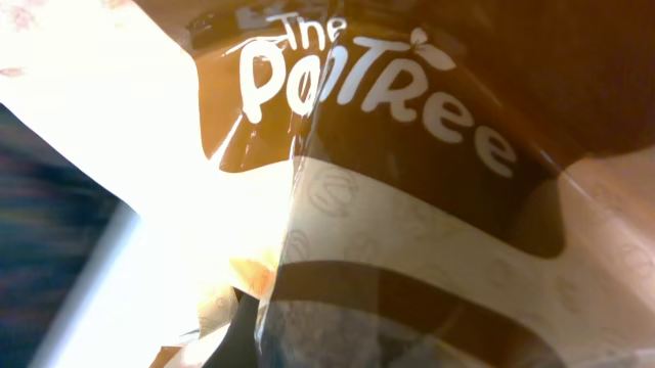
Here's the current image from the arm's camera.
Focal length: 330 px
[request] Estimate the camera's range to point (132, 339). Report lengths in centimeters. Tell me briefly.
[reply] Point (132, 339) appears at a camera distance of 54.1 cm.
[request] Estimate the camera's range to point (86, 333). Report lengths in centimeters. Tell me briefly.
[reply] Point (86, 333) appears at a camera distance of 52.9 cm.
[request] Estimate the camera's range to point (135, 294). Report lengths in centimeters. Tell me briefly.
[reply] Point (135, 294) appears at a camera distance of 53.5 cm.
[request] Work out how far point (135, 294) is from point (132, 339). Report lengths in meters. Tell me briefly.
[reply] Measured point to point, point (135, 294) and point (132, 339) are 0.078 m apart.
